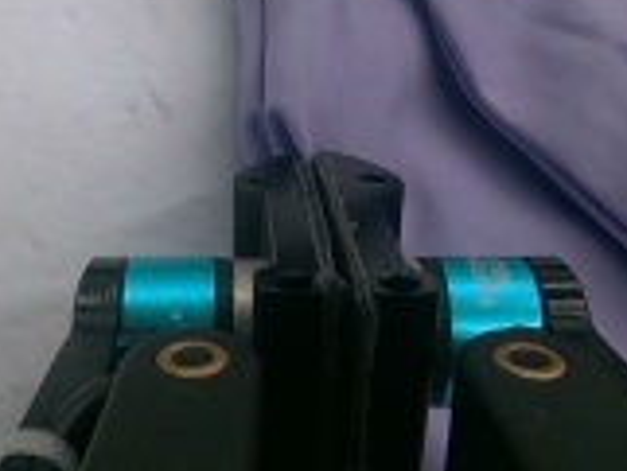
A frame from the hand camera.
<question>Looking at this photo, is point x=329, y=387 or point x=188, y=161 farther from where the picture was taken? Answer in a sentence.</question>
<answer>Point x=188, y=161 is farther.</answer>
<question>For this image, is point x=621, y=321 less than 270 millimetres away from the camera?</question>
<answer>Yes.</answer>
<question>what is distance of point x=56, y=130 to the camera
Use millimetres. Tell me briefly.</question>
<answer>Roughly 112 millimetres.</answer>
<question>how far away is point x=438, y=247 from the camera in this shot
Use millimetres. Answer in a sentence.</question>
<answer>That's 111 millimetres.</answer>
